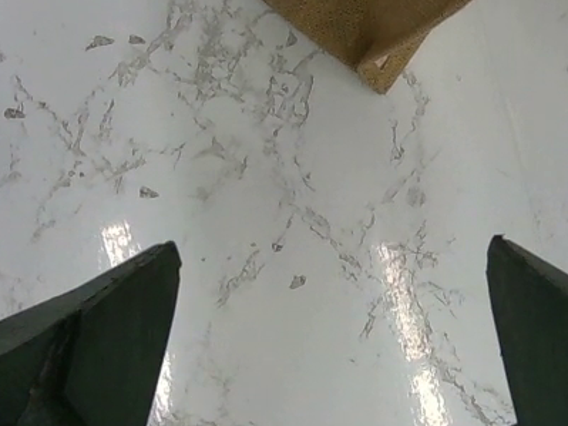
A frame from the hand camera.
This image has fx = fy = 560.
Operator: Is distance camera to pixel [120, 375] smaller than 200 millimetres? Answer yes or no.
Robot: Yes
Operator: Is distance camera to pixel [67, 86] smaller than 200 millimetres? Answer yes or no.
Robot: No
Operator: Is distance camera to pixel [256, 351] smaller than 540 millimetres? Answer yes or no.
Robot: Yes
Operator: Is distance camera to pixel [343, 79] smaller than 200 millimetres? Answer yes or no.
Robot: No
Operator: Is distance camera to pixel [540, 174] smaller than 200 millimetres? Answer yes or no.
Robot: No
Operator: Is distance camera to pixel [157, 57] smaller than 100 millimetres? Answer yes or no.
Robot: No
